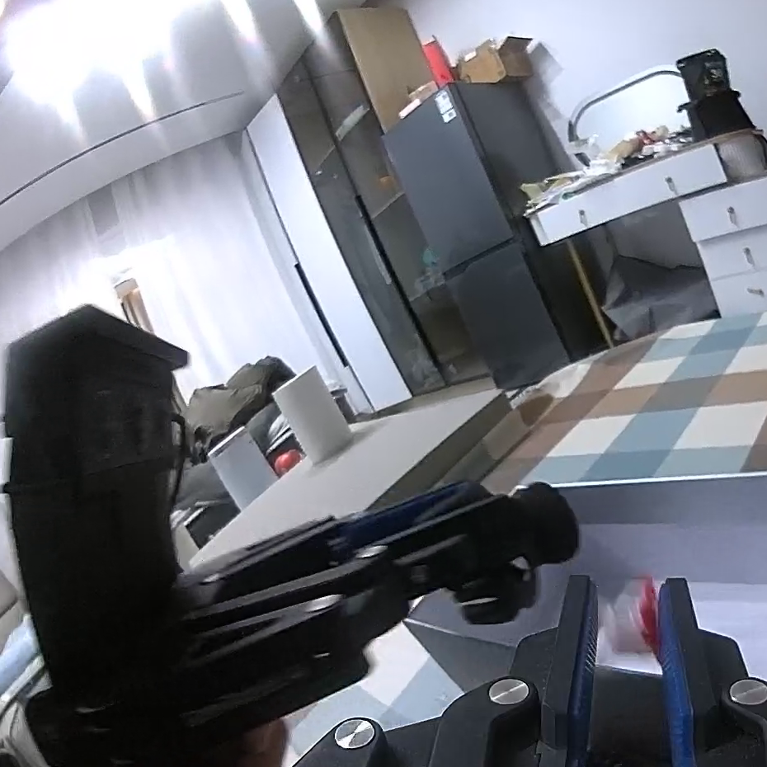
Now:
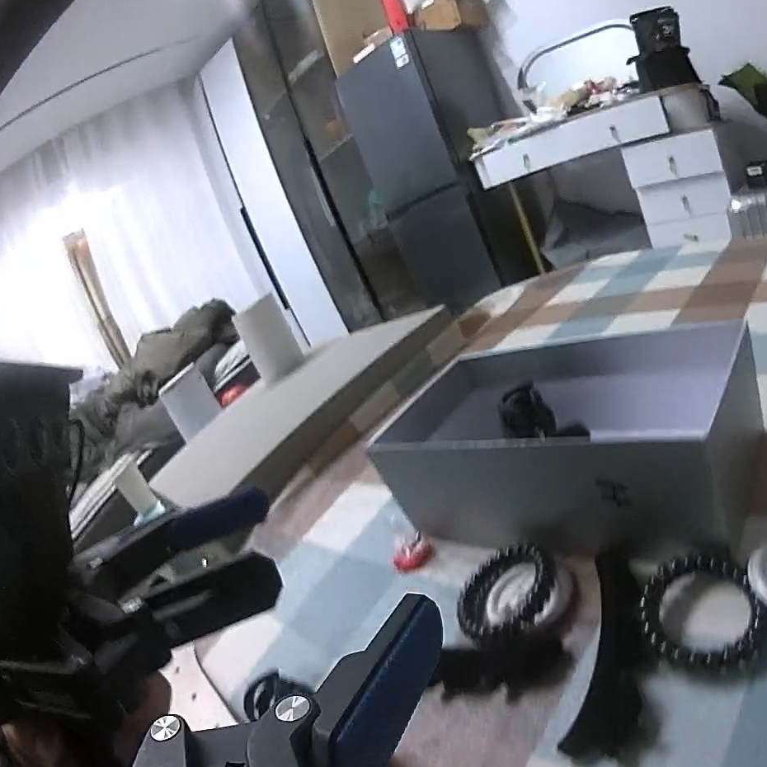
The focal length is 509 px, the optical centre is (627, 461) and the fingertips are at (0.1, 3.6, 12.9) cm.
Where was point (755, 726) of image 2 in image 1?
out of view
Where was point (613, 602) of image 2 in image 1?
out of view
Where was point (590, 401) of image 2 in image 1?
[699, 558]
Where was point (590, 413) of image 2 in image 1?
[699, 574]
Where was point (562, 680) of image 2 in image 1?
out of view
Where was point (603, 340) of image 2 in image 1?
[698, 457]
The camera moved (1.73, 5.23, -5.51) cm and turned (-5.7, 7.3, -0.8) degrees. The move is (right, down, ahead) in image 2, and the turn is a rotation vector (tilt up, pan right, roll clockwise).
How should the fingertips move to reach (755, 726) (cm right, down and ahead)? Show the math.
Same point in image 1: out of view, so can't triangulate
Depth ≈ 14.5 cm
Right of the camera ≈ 4.2 cm
Down from the camera ≈ 8.6 cm
From the fingertips = (right, down, depth) - fingertips = (4.2, 8.6, 14.5) - (0.1, 3.6, 12.9) = (4.1, 5.0, 1.6) cm
Would the fingertips close on that exact spot? no
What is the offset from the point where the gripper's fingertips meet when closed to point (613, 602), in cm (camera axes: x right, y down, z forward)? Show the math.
Same point in image 1: out of view, so can't triangulate
Depth ≈ 19.2 cm
Right of the camera ≈ -0.5 cm
Down from the camera ≈ 5.5 cm
From the fingertips = (right, down, depth) - fingertips = (-0.5, 5.5, 19.2) - (0.1, 3.6, 12.9) = (-0.6, 1.9, 6.3) cm
Would the fingertips close on that exact spot? no
